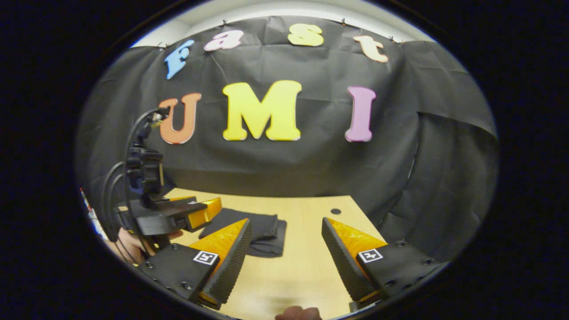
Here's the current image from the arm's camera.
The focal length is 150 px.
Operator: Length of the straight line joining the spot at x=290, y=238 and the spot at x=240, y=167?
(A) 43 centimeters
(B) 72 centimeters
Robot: (A)
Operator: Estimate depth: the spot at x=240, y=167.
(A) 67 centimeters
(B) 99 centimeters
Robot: (A)
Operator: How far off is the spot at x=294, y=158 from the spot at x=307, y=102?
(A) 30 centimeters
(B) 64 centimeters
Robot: (A)
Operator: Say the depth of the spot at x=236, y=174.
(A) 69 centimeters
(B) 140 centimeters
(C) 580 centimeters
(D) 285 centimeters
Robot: (A)
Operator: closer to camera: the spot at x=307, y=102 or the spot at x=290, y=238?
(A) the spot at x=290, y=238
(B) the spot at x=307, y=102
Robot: (A)
